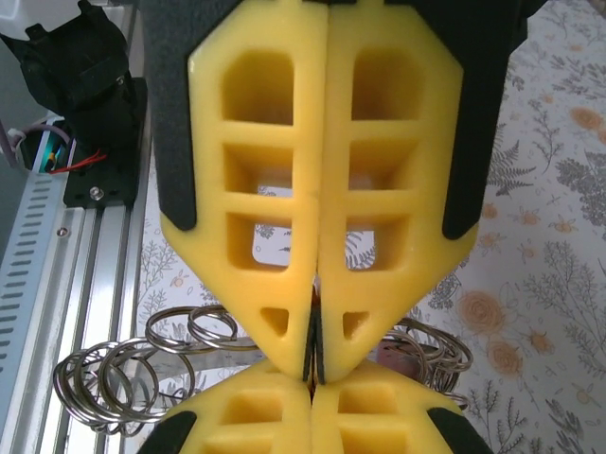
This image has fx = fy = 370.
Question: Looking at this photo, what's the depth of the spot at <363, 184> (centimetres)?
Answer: 7.3 cm

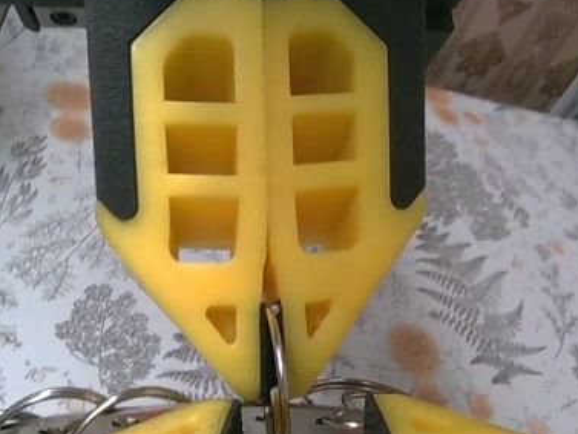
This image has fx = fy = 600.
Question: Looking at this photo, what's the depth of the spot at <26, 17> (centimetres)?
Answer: 12.5 cm

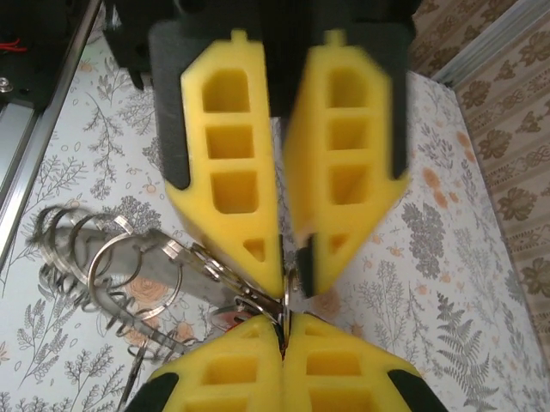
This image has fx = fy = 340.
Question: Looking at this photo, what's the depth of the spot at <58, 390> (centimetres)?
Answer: 25.4 cm

